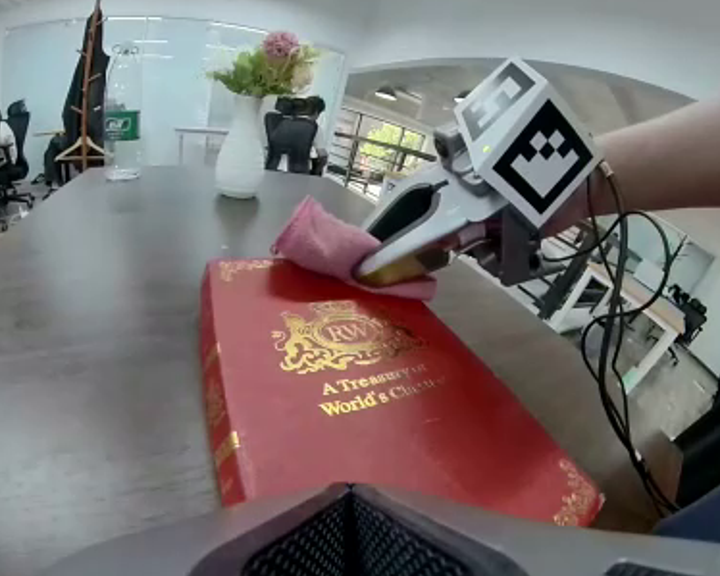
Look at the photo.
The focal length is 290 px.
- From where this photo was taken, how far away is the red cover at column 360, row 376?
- 15.9 centimeters
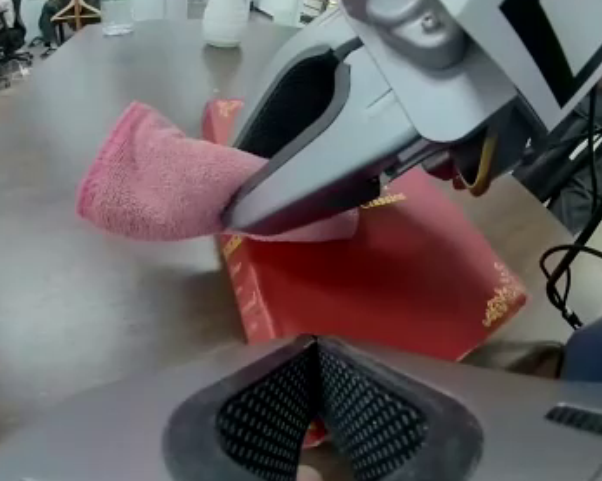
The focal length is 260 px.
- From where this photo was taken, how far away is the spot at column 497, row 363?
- 17.0 centimeters
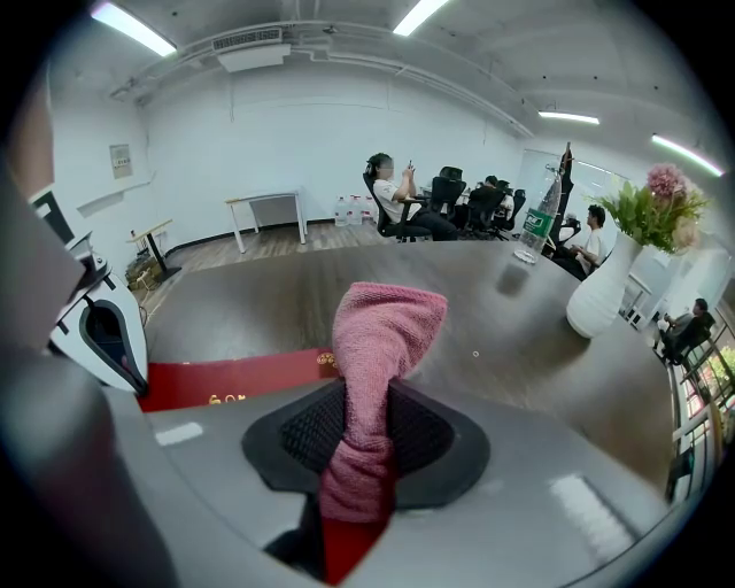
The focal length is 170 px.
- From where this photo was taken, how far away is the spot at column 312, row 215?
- 279.2 centimeters
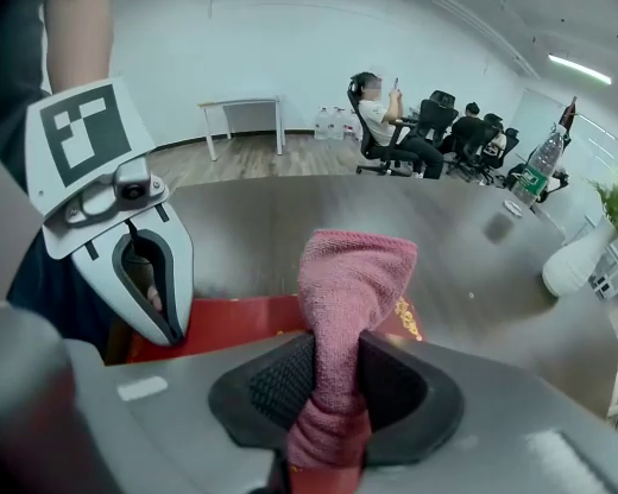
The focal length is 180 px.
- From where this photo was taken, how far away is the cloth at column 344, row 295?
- 10.4 centimeters
